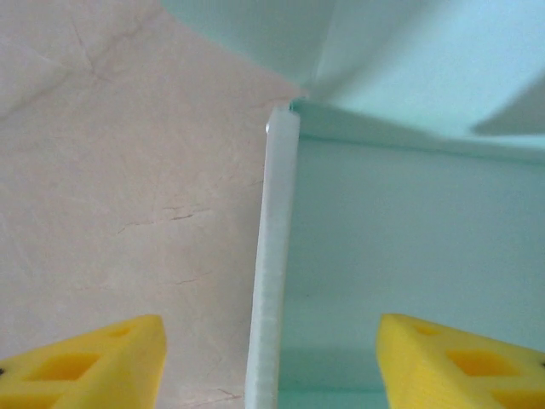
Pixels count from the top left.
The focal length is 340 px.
Measured from the camera, the spot at pixel x=329, y=324 is 14.3cm away.
Measured from the camera, the spot at pixel x=159, y=376 is 9.2cm away.
Measured from the camera, the spot at pixel x=194, y=207 is 14.1cm away.
Measured from the camera, the spot at pixel x=519, y=221 is 14.4cm away.
Measured from the camera, the spot at pixel x=54, y=229 is 14.0cm away.
Measured from the camera, the spot at pixel x=89, y=336 is 7.6cm away.
